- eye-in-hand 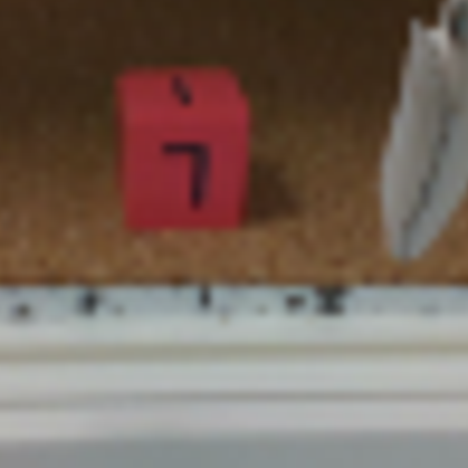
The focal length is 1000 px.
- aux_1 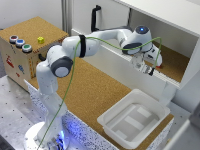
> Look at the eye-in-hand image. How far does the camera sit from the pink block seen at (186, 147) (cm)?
28.0 centimetres.
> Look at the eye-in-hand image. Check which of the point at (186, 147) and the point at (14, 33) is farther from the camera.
The point at (14, 33).
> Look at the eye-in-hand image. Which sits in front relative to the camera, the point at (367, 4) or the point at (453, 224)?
The point at (453, 224).
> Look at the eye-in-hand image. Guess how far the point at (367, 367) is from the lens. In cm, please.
26.6 centimetres.
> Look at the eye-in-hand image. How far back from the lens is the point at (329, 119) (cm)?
35.9 centimetres.
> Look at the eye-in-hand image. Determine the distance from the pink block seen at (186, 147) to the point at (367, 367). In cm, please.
7.7 centimetres.
